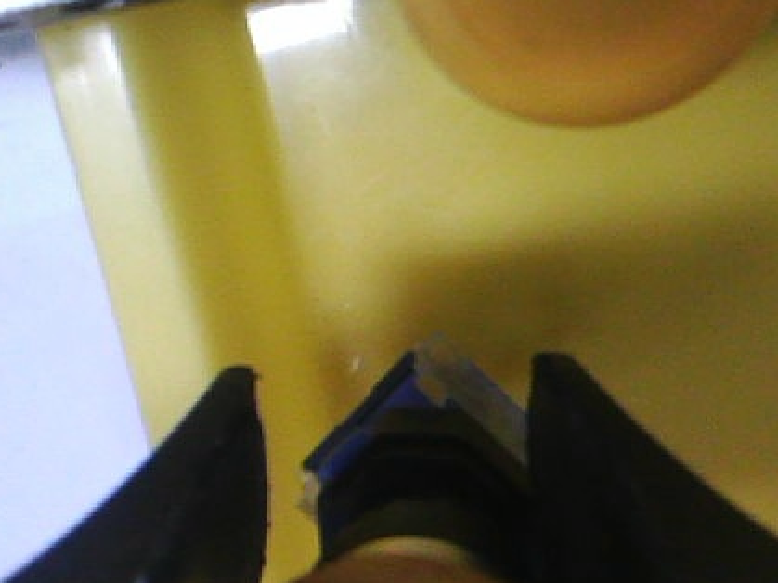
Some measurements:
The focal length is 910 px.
1. Going 1 inch along the direction the fingers point: short of the yellow tray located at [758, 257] still?
yes
2. Should the end effector go left or right so it's aligned with the yellow tray?
right
